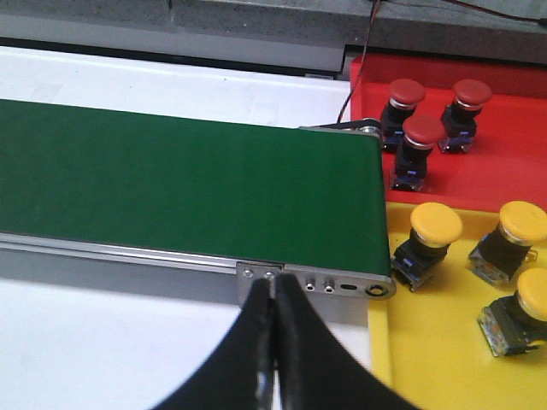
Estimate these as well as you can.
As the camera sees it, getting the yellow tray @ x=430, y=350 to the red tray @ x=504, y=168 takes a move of 13 centimeters to the right, 15 centimeters up and 13 centimeters forward.
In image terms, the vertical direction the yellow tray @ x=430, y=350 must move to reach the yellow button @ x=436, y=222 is up.
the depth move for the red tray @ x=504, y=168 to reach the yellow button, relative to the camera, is closer
